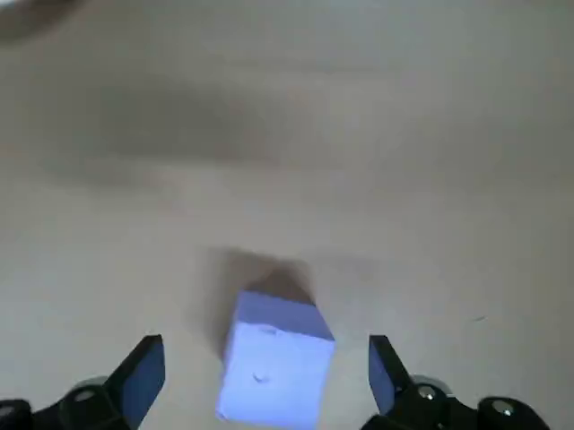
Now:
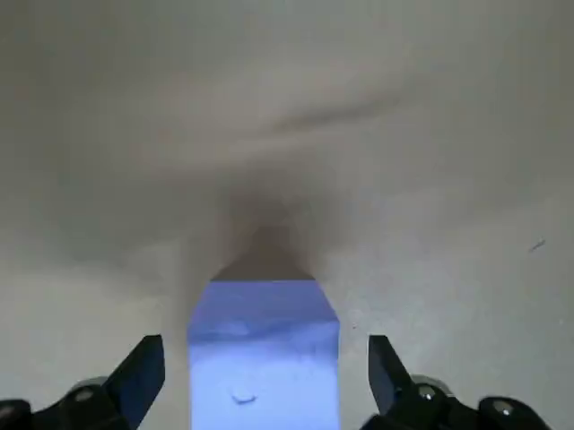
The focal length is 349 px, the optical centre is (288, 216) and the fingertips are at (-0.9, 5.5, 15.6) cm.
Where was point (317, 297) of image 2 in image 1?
[317, 320]
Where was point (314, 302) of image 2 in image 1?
[315, 322]
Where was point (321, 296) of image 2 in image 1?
[321, 319]
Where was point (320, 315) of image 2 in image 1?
[320, 334]
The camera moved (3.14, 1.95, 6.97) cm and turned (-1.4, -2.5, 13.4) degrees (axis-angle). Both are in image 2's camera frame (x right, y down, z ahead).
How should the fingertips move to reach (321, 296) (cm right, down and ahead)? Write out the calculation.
Same point in image 1: (321, 319)
Lens distortion: small
Without the rotation = (321, 319) rotated by (1.4, 2.5, -13.4) degrees = (358, 298)
Disparity in x = 358 − 321 = 37 px
Pixels from centre = 358 − 288 = 70 px
Depth = (focal length × move right − pixels from centre × move ahead) / disparity = (349 × 3.14 − 70 × 6.97) / 37 = (1095.86 − 487.9) / 37 = 607.96 / 37 = 16.4 cm
Right of the camera = (x − centre x) × depth / focal length = (321 − 288) × 16.4 / 349 = 1.6 cm
Down from the camera = (y − centre y) × depth / focal length = (296 − 216) × 16.4 / 349 = 3.8 cm
From the fingertips = (right, down, depth) − fingertips = (1.6, 3.8, 16.4) − (-0.9, 5.5, 15.6) = (2.5, -1.7, 0.8) cm
If I closed now, would that point be between the fingertips? maybe
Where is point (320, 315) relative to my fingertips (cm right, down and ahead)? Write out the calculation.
Same point in image 1: (320, 334)
Lens distortion: small
Without the rotation = (320, 334) rotated by (1.4, 2.5, -13.4) degrees = (361, 313)
Disparity in x = 361 − 320 = 41 px
Pixels from centre = 361 − 288 = 73 px
Depth = (focal length × move right − pixels from centre × move ahead) / disparity = (349 × 3.14 − 73 × 6.97) / 41 = (1095.86 − 508.81) / 41 = 587.05 / 41 = 14.3 cm
Right of the camera = (x − centre x) × depth / focal length = (320 − 288) × 14.3 / 349 = 1.3 cm
Down from the camera = (y − centre y) × depth / focal length = (315 − 216) × 14.3 / 349 = 4.1 cm
From the fingertips = (right, down, depth) − fingertips = (1.3, 4.1, 14.3) − (-0.9, 5.5, 15.6) = (2.2, -1.4, -1.3) cm
If I closed now, would that point be between the fingertips? maybe
